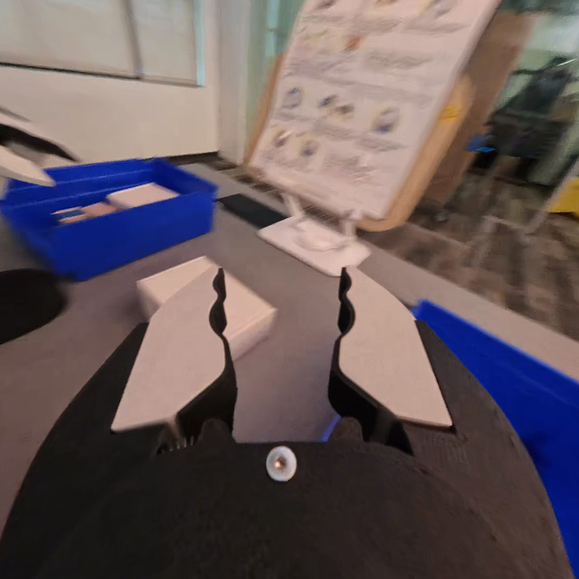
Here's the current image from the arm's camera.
So how far away from us is pixel x=46, y=43 in this picture (m)?
1.92 meters
Which is at a greater distance from the camera, pixel x=455, y=61 or pixel x=171, y=401?
pixel x=455, y=61
How far is pixel x=297, y=289 located from pixel x=562, y=85 (m)?
6.77 meters
Depth ordering question: pixel x=297, y=289 in front of pixel x=446, y=181 relative to the camera?
yes
Estimate the distance that separates pixel x=491, y=267 and pixel x=446, y=181. (in m)
0.98 meters
depth from camera for pixel x=491, y=267
(in m)
2.26 meters
